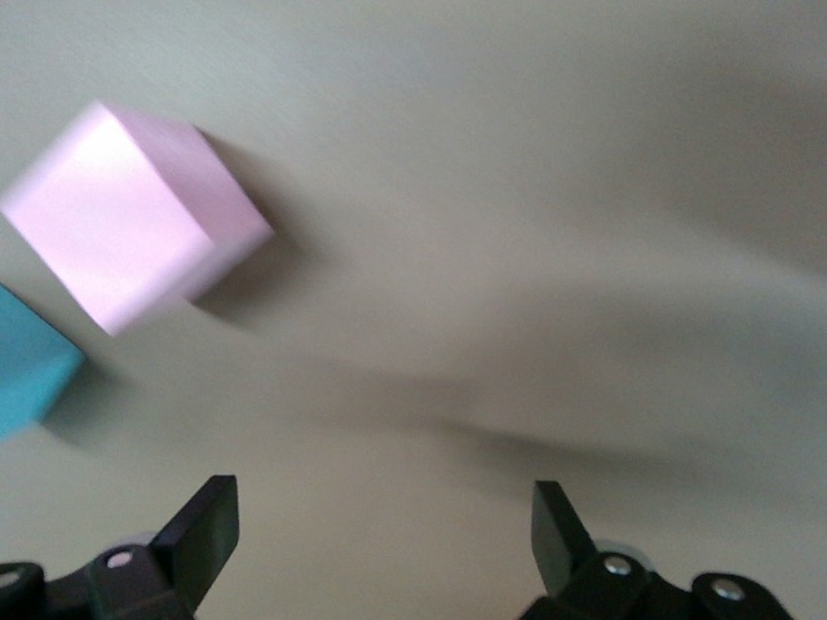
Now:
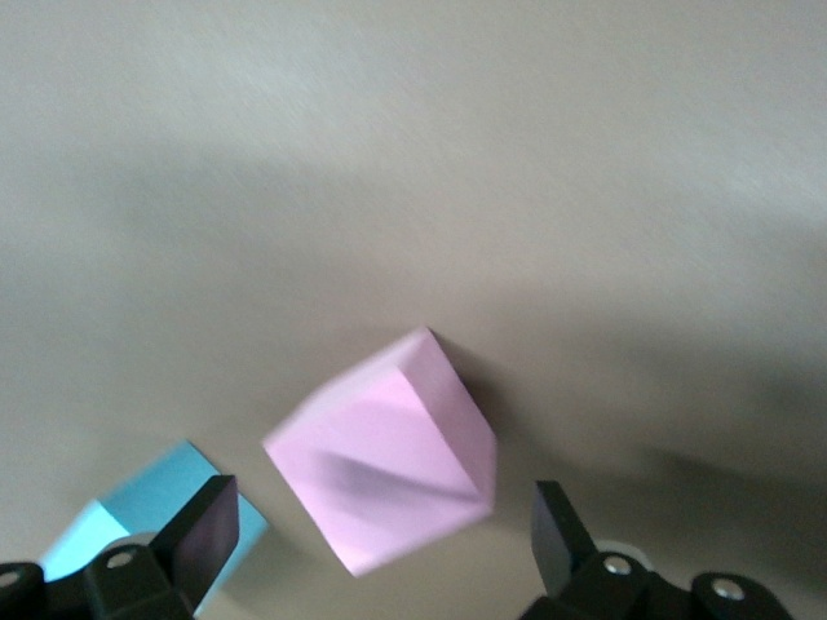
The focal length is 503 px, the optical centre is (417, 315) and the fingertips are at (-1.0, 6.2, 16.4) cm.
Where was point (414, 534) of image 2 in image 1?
[147, 272]
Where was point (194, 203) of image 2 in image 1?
out of view
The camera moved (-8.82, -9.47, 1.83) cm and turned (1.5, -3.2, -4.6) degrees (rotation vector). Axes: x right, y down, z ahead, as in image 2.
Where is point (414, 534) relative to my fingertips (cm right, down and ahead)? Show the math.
Same point in image 1: (147, 272)
Lens distortion: small
Without the rotation = (147, 272) rotated by (-1.5, 3.2, 4.6) degrees = (186, 266)
Disparity in y = 266 - 534 = -268 px
Pixels from centre = 266 - 315 = -49 px
Depth = (focal length * move down - pixels from centre * move ahead) / disparity = (503 * (-9.47) - (-49) * 1.83) / (-268) = (-4763.41 - (-89.67)) / (-268) = -4673.74 / (-268) = 17.4 cm
Right of the camera = (x - centre x) * depth / focal length = (414 - 417) * 17.4 / 503 = -0.1 cm
Down from the camera = (y - centre y) * depth / focal length = (534 - 315) * 17.4 / 503 = 7.6 cm
Offset = (right, down, depth) - fingertips = (-0.1, 7.6, 17.4) - (-1.0, 6.2, 16.4) = (0.9, 1.4, 1.0) cm
Between the fingers? maybe
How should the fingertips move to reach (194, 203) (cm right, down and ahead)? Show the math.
Same point in image 1: out of view, so can't triangulate
Estimated depth: about 23.2 cm
Right of the camera = (x - centre x) * depth / focal length = (194 - 417) * 23.2 / 503 = -10.3 cm
Down from the camera = (y - centre y) * depth / focal length = (203 - 315) * 23.2 / 503 = -5.2 cm
Offset = (right, down, depth) - fingertips = (-10.3, -5.2, 23.2) - (-1.0, 6.2, 16.4) = (-9.3, -11.4, 6.8) cm
Between the fingers? no
